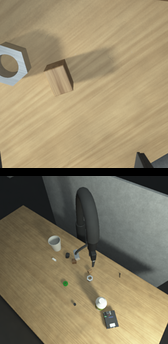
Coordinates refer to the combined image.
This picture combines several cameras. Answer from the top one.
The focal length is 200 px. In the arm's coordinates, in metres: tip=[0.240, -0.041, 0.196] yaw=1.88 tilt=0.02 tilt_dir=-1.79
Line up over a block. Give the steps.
Block: at (59, 77)
Spot straight below the gripper: (72, 90)
Error right in the picture ≈ -0.013 m
Error up in the picture ≈ 0.014 m
Picture right, in the arm's axes = (cos(yaw), sin(yaw)) = (cos(1.88), sin(1.88)) = (-0.304, 0.953)
Picture up, in the arm's axes = (-sin(yaw), cos(yaw)) = (-0.953, -0.304)
Move = error right × picture right + error up × picture up = -0.013 × (-0.304, 0.953) + 0.014 × (-0.953, -0.304) = (-0.009, -0.017) m
Goal = tip + move = (0.240, -0.041) + (-0.009, -0.017) = (0.231, -0.058) m
Length of the move = √((-0.009)² + (-0.017)²) = 0.019 m
Already lined up (within 0.02 m)? 0.019 < 0.02, so yes
